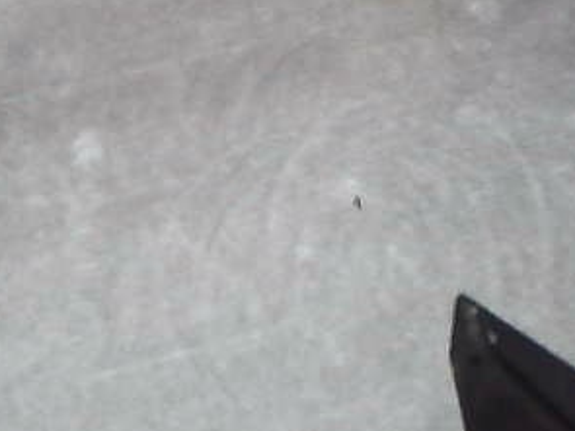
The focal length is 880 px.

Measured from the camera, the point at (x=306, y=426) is 26.2 centimeters away.
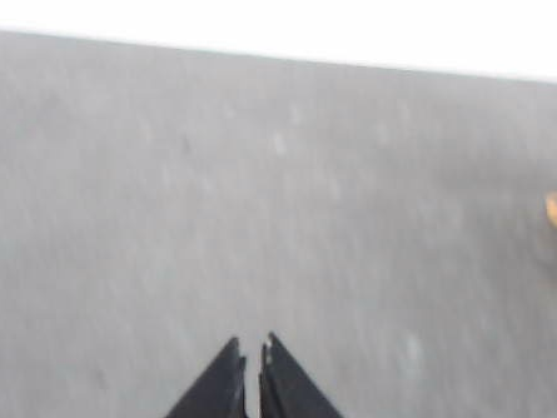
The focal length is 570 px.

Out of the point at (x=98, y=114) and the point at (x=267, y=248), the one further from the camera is the point at (x=98, y=114).
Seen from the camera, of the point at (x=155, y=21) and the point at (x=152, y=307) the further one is the point at (x=155, y=21).
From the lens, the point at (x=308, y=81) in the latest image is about 62.8 centimeters away.
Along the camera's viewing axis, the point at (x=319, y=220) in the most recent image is 38.7 centimeters out.
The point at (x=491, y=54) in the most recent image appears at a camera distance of 71.7 centimeters.
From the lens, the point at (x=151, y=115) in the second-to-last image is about 25.4 centimeters away.
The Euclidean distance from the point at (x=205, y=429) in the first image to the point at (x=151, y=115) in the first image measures 9.0 centimeters.
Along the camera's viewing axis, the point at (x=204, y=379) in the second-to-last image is 25.7 centimeters out.
